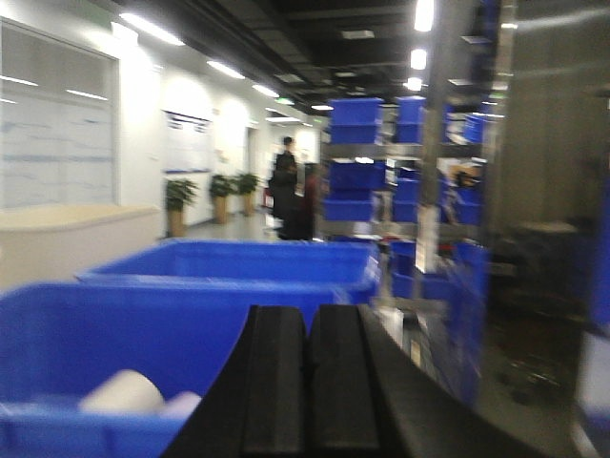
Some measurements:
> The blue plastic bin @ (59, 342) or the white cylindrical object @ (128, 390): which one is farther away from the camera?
the blue plastic bin
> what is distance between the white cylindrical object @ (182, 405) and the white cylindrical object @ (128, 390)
~6.3cm
